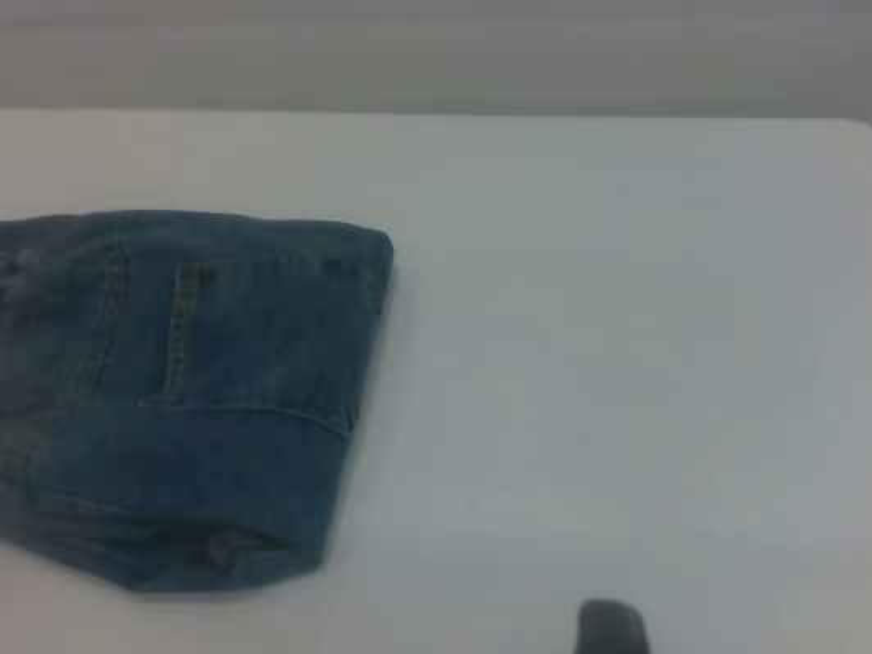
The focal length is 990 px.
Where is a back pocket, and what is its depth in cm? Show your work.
Position in the image: (271, 335)
Endpoints: (170, 322), (368, 349)
Apparent size = √((368 − 170)² + (349 − 322)²) = 200 px
Physical size ≈ 10.5 cm
Depth = focal length × physical size ÷ apparent size = 990 × 10.5 ÷ 200 = 52.0 cm
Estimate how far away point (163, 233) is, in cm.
58.2
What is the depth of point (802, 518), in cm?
50.9
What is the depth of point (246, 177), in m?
0.698
